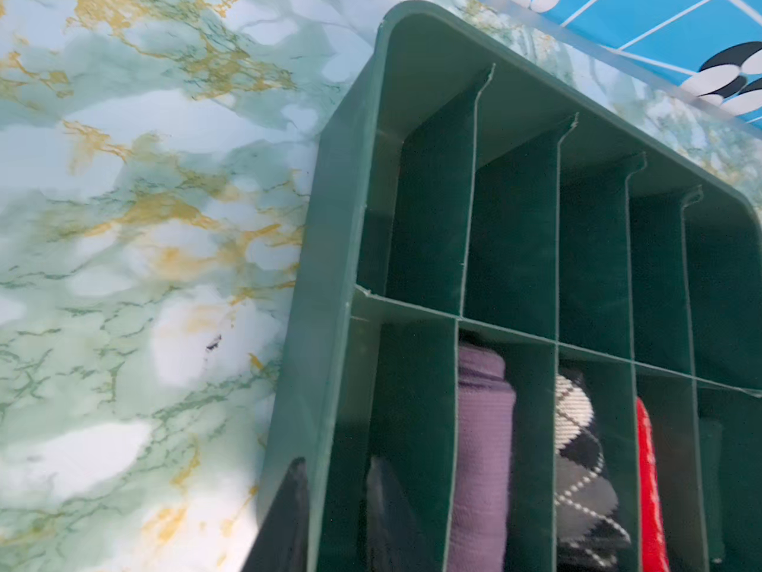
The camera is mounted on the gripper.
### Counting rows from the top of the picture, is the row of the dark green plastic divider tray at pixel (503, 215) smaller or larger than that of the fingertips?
smaller

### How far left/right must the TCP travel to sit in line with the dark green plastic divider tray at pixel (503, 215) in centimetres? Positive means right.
10.1

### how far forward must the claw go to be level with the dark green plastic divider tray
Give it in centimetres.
15.7

